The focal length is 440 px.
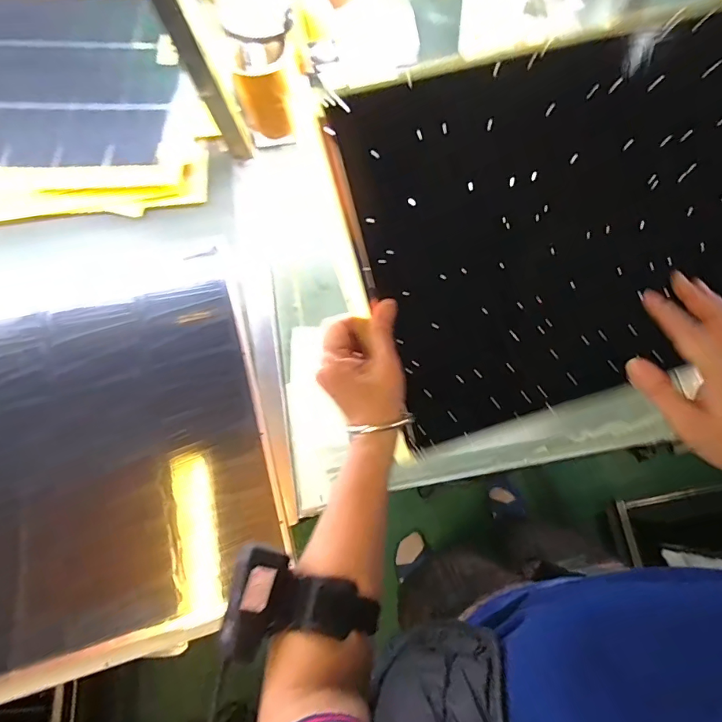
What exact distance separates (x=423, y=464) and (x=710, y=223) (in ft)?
1.238

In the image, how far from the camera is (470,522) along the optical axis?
1.187m

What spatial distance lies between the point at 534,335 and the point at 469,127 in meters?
0.199

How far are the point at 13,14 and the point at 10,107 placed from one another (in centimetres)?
22.6

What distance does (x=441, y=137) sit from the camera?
318mm

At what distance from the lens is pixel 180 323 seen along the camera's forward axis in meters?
0.564

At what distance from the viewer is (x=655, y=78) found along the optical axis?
0.307 m

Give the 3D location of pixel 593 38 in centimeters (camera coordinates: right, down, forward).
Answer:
(16.4, -22.6, 28.9)

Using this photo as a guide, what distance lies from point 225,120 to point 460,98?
1.212 feet

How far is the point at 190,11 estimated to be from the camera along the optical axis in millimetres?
460

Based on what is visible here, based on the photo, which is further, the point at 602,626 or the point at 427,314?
the point at 427,314

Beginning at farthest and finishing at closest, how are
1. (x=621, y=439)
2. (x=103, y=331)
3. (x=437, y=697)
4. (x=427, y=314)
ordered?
(x=103, y=331), (x=621, y=439), (x=427, y=314), (x=437, y=697)

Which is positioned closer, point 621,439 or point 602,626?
point 602,626

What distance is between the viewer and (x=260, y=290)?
1.894 feet

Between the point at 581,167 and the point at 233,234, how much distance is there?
0.436 m

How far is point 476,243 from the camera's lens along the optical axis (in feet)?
1.178

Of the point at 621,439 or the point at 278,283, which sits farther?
the point at 278,283

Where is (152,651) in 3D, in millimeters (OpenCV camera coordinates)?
(-219, 312, 500)

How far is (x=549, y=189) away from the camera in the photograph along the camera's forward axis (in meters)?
0.345

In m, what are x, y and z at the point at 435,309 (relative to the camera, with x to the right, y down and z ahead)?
(0.068, -0.046, 0.383)

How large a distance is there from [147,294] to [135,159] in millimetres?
200

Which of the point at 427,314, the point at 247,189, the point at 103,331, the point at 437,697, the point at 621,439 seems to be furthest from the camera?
the point at 247,189

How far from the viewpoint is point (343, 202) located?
33.5 centimetres
